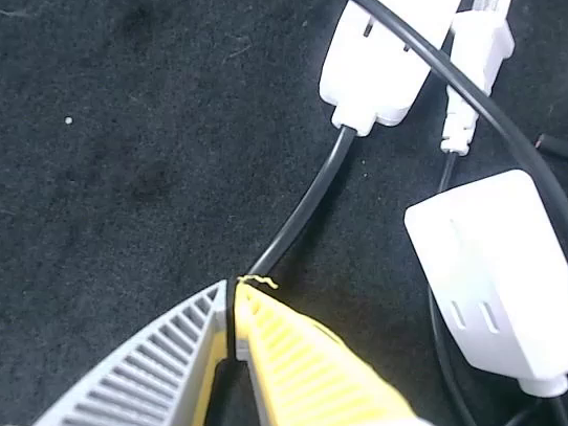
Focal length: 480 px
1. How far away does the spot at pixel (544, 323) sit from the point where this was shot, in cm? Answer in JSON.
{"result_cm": 11.0}
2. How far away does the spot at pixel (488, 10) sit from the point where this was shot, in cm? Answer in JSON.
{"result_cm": 14.3}
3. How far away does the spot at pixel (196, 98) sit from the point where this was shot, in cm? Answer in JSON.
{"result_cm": 15.5}
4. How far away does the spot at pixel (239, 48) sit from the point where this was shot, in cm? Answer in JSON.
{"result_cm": 15.9}
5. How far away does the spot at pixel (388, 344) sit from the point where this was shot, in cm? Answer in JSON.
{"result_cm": 14.3}
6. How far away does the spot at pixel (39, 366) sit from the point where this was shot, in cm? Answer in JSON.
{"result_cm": 13.8}
